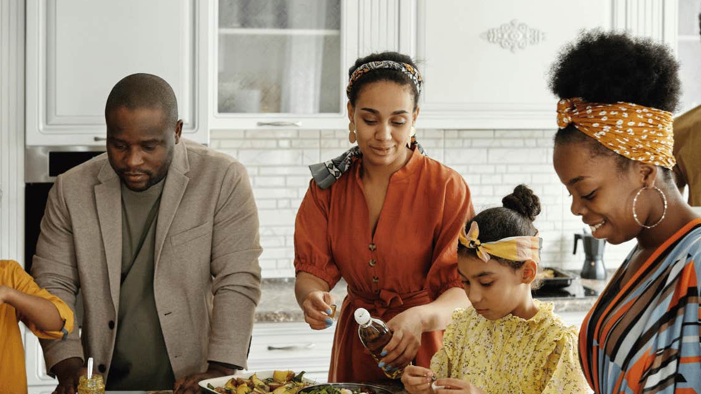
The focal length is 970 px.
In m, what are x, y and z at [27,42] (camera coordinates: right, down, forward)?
(-1.18, -0.57, 3.49)

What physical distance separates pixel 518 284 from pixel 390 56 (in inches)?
27.8

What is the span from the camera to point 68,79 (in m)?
3.53

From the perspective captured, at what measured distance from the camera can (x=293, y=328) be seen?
145 inches

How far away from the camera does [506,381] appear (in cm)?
206

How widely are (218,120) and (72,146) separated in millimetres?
569

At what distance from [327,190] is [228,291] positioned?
0.37m

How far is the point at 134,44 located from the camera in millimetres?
3561

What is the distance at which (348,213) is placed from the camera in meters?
2.49

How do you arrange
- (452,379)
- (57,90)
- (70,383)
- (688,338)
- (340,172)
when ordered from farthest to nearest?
1. (57,90)
2. (340,172)
3. (70,383)
4. (452,379)
5. (688,338)

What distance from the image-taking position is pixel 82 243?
248 cm

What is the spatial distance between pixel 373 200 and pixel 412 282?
0.24 metres

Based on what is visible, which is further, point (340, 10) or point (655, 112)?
point (340, 10)

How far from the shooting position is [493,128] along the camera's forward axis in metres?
4.07

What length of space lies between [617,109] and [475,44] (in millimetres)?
2498

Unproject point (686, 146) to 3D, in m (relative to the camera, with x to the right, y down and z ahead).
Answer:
(1.09, -0.17, 3.18)

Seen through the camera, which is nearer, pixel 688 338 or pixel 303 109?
pixel 688 338

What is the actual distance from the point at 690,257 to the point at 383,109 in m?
1.02

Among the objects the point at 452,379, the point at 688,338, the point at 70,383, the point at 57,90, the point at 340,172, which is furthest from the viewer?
the point at 57,90

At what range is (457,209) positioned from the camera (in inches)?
94.4

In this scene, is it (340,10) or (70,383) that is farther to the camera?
(340,10)

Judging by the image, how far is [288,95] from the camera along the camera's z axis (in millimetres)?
3864

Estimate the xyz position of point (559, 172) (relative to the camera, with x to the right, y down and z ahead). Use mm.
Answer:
(337, -40, 1572)
